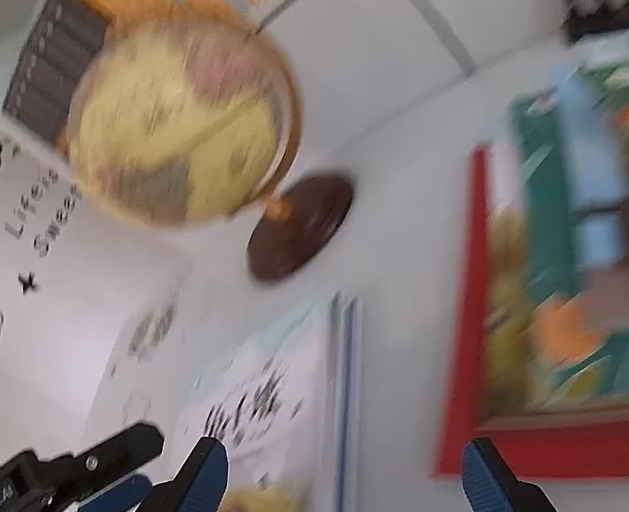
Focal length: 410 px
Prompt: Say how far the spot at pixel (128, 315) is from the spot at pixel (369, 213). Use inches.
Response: approx. 63.7 in

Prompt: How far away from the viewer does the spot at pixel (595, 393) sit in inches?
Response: approx. 4.5 in

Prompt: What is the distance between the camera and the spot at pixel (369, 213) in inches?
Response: approx. 13.1 in

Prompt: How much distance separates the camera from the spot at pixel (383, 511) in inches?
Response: approx. 6.3 in

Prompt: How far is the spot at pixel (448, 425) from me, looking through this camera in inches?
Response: approx. 6.3 in

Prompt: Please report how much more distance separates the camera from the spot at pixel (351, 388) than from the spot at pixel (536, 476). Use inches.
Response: approx. 4.1 in

